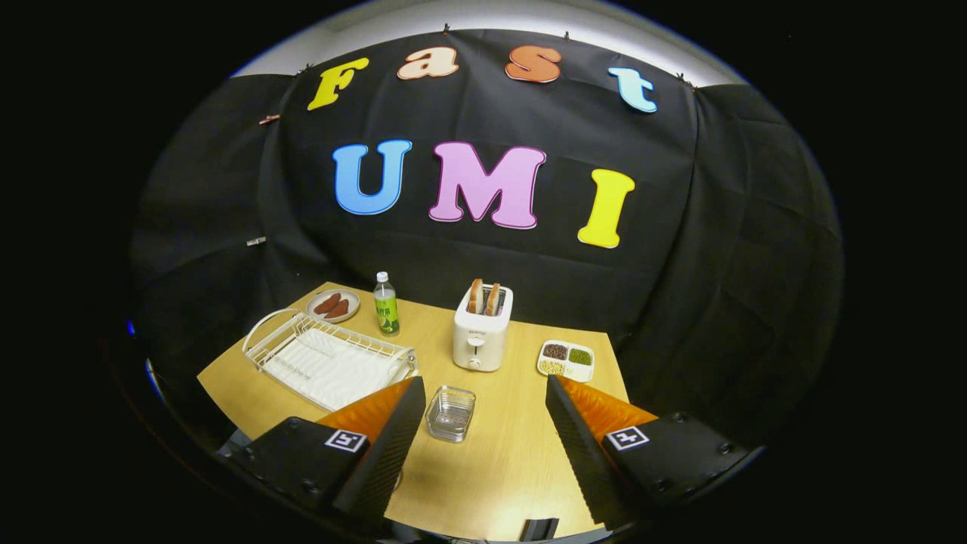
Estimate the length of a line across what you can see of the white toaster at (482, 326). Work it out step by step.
True size ≈ 11.3 cm
Edges: (454, 321), (506, 331)
Size in the image = √((506 - 454)² + (331 - 321)²) = 53 px
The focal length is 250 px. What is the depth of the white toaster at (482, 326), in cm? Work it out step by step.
Depth = focal length × true size / size in the image = 250 × 11.3 / 53 = 53.3 cm
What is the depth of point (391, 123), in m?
0.607
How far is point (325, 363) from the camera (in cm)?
48.8
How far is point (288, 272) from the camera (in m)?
0.896
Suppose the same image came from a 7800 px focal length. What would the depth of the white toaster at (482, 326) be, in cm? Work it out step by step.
Depth = focal length × true size / size in the image = 7800 × 11.3 / 53 = 1663.0 cm
